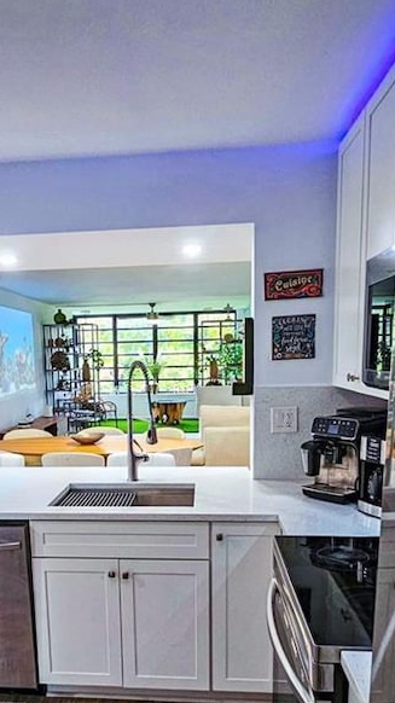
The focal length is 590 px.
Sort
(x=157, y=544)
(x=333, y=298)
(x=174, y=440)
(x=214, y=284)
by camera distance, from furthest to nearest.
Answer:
(x=214, y=284) > (x=174, y=440) > (x=333, y=298) > (x=157, y=544)

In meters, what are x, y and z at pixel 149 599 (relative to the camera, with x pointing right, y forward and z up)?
(-0.20, 2.35, -1.05)

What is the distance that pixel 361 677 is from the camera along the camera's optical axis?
1.16 meters

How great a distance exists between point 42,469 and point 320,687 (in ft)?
7.53

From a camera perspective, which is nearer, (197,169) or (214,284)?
(197,169)

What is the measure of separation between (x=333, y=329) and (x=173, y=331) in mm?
9697

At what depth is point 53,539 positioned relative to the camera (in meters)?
2.35

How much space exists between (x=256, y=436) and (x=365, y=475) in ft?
2.18

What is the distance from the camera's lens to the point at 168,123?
2550 mm

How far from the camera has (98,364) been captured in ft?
37.4

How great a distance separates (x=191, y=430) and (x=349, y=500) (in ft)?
30.2

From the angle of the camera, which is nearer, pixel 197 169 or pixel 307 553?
pixel 307 553

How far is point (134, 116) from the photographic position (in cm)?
244

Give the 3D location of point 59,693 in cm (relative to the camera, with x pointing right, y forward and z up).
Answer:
(-62, 244, -157)

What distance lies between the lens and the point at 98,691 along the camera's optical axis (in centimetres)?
243

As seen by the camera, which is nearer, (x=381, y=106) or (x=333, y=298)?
(x=381, y=106)

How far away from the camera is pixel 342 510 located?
2.36m

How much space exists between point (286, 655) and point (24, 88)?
1994mm

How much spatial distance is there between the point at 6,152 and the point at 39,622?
2097mm

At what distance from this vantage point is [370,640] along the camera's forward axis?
1274mm

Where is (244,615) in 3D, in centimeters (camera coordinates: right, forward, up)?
(20, 234, -110)

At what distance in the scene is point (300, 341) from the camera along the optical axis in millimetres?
2888

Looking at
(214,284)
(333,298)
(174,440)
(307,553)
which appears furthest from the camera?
(214,284)
